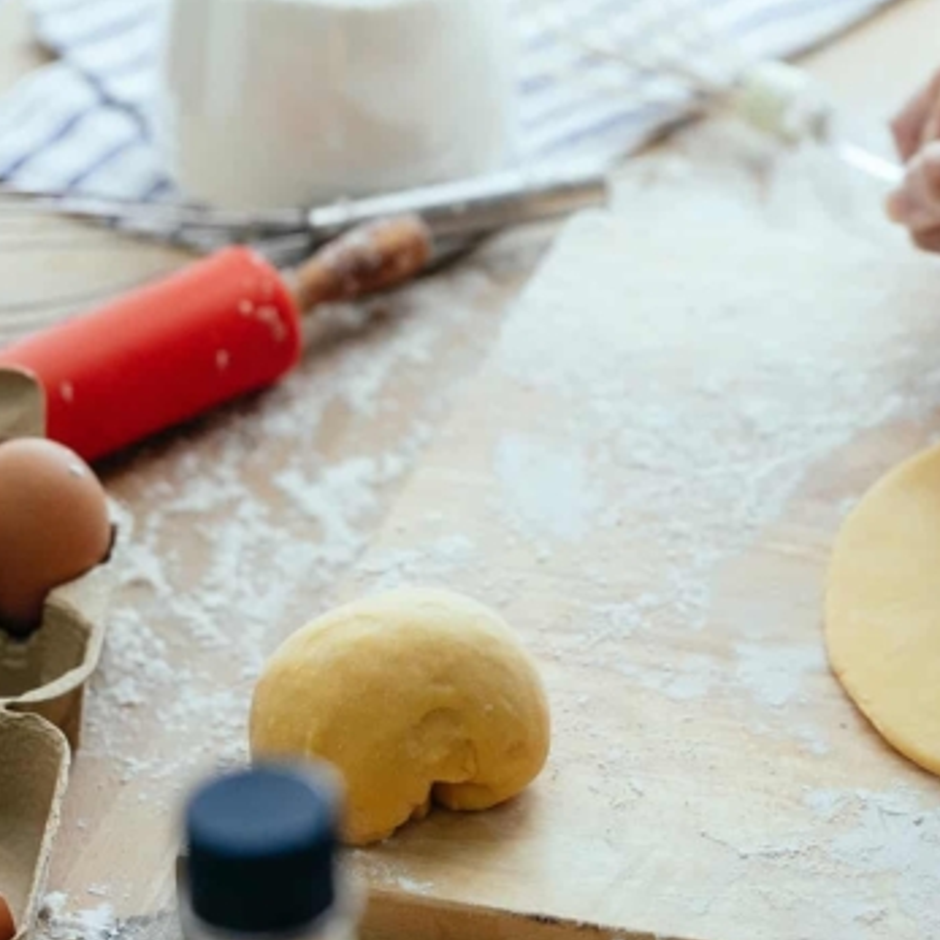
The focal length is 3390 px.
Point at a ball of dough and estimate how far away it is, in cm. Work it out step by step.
Location: (407, 708)
Opposite edges: (255, 694), (548, 719)
Size in the image = √((548 - 255)² + (719 - 694)²) = 294 px
Real size ≈ 7.6 cm
Depth = focal length · real size / size in the image = 3390 · 7.6 / 294 = 87.6 cm
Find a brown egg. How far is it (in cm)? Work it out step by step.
Location: (28, 526)
Opposite edges: (14, 632), (44, 440)
Size in the image = √((44 - 14)² + (632 - 440)²) = 194 px
Real size ≈ 5.5 cm
Depth = focal length · real size / size in the image = 3390 · 5.5 / 194 = 96.1 cm
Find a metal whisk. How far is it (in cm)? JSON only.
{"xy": [93, 247], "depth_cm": 118.2}
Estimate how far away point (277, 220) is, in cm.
116.7
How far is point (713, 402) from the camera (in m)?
1.072
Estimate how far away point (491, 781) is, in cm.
89.4
